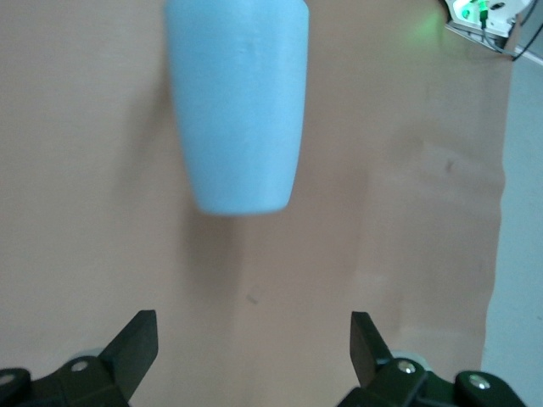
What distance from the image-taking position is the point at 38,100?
388 mm

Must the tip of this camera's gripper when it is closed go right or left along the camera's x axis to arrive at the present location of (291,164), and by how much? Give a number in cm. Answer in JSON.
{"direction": "right", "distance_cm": 2.6}

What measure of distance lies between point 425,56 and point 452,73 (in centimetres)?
7.3

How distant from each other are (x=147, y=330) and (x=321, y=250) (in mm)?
405

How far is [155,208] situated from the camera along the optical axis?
43.3 centimetres

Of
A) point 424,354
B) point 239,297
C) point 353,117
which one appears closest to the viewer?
point 239,297

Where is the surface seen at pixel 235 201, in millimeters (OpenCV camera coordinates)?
(-33, -5, 279)

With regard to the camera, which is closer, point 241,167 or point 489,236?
point 241,167

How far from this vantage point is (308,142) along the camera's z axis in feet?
1.71

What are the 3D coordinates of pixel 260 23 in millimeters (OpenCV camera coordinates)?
(-10, -136, 242)

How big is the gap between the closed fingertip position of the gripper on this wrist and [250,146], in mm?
150

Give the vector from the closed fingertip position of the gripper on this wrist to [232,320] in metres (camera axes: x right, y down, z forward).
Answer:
(-0.049, 0.100, 0.302)

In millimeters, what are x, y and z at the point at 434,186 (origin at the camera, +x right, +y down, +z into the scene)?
(303, -38, 617)

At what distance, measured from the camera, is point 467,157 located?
0.65 metres

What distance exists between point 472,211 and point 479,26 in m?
0.36

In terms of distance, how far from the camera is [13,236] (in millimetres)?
375

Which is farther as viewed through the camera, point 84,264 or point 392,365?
point 84,264

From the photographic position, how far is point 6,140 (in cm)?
37.6

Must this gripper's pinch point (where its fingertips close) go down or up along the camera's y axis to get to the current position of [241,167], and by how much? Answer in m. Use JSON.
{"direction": "up", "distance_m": 0.095}

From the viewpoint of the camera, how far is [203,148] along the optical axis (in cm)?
26.8

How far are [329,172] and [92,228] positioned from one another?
35.0 centimetres

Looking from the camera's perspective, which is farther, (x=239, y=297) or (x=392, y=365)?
(x=239, y=297)

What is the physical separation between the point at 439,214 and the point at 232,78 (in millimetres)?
520

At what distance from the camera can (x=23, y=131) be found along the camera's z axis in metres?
0.38

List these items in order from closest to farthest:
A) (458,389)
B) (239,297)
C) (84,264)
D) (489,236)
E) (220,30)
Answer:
(458,389) → (220,30) → (84,264) → (239,297) → (489,236)

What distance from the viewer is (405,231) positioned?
1.931 feet

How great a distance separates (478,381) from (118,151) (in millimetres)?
432
